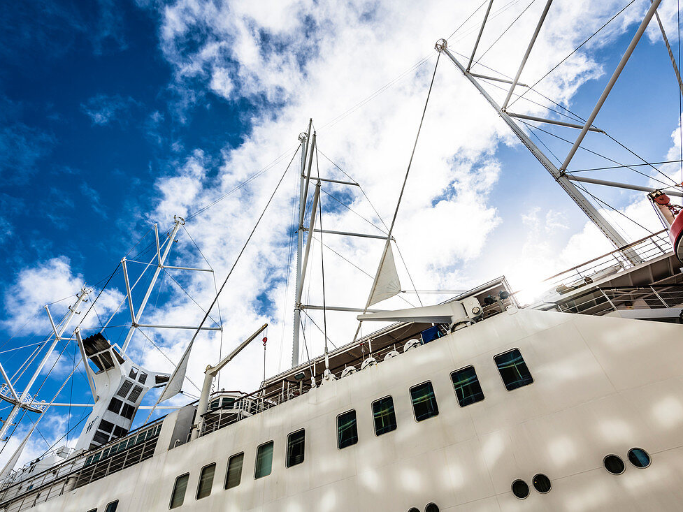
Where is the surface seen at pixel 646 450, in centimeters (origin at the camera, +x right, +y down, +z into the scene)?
(514, 328, 648)

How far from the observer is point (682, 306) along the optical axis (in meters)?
8.31

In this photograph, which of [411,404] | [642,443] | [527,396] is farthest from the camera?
[411,404]

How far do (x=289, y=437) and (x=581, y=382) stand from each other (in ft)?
25.2

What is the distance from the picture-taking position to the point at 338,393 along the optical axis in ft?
36.4

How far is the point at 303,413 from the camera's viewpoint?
1136 centimetres

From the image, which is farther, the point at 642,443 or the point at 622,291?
the point at 622,291

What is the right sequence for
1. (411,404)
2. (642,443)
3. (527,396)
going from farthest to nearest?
1. (411,404)
2. (527,396)
3. (642,443)

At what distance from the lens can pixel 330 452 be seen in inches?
396

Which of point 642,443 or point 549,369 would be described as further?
point 549,369

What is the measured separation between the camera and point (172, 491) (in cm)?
1233

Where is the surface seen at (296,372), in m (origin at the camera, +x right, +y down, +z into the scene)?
(-1.82, 4.68, 15.43)

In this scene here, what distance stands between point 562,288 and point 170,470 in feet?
44.5

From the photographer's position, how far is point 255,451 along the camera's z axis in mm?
11464

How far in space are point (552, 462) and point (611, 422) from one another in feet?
4.18

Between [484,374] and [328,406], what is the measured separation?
4.48 meters

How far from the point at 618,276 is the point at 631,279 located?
0.41 metres

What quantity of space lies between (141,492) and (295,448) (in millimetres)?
6438

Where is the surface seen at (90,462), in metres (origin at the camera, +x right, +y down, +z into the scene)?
(-11.37, 9.38, 17.45)

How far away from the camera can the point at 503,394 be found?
27.6 feet

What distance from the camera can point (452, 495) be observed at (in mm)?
7742

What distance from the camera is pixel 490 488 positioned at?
7423 millimetres

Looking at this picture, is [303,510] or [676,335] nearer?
[676,335]
